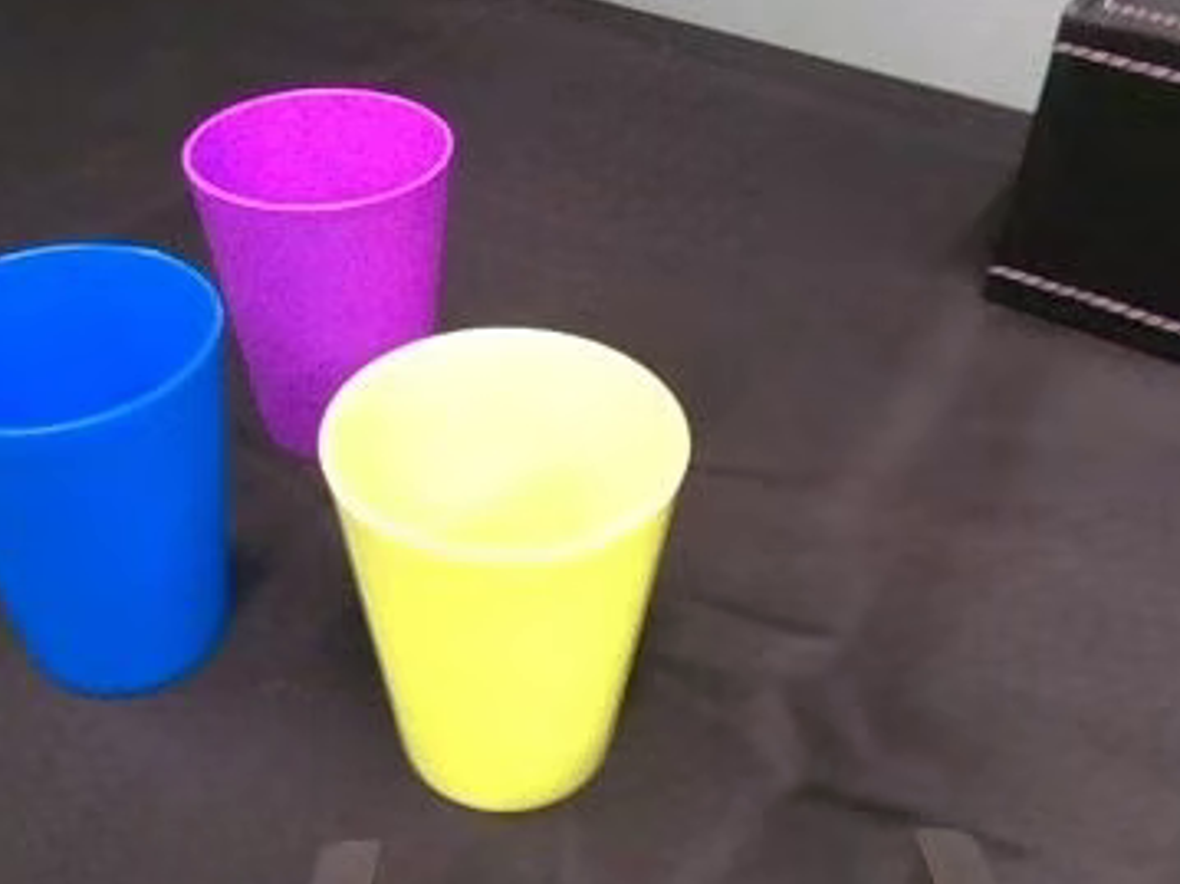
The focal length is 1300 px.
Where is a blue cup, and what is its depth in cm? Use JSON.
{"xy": [67, 461], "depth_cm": 22.9}
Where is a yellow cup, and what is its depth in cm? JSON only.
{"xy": [504, 560], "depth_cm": 20.2}
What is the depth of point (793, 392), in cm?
37.7
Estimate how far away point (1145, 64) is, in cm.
35.2
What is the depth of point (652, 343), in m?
0.394
